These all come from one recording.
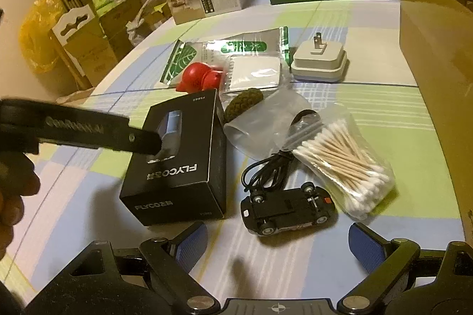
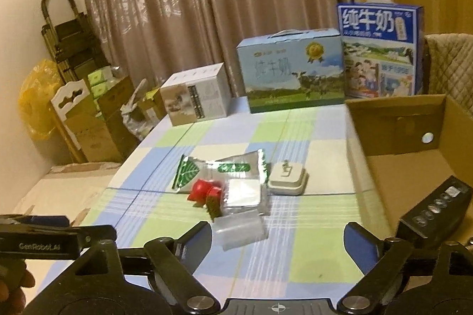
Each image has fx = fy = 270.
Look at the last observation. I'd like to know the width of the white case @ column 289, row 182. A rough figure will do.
Approximately 0.07 m
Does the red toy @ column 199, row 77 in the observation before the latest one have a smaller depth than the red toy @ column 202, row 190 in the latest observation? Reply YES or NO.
YES
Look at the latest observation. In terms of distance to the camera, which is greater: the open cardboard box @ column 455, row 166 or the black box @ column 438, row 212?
The open cardboard box
